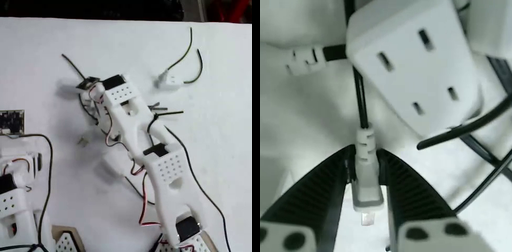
How far into the scene is the white two-prong plug located at (365, 186), counting from the camera?
A: 4 inches
B: 18 inches
C: 9 inches
Answer: A
How far back from the lens is pixel (314, 211)?
A: 3 inches
B: 2 inches
Answer: A
Which of these is closer to the viewer: pixel (433, 141) or the outlet block located at (413, 63)?
A: the outlet block located at (413, 63)
B: pixel (433, 141)
Answer: A
What's the z-distance of pixel (350, 94) from the camera?
A: 3 inches
B: 4 inches
C: 2 inches
Answer: B
How far is pixel (433, 141) to the outlet block located at (413, 63)?
A: 2 inches
B: 4 inches
Answer: A
How far away from the viewer does pixel (493, 96) sit?
A: 11 inches
B: 7 inches
C: 4 inches
Answer: C
Let me know the depth of pixel (351, 208).
A: 11 inches
B: 6 inches
Answer: B
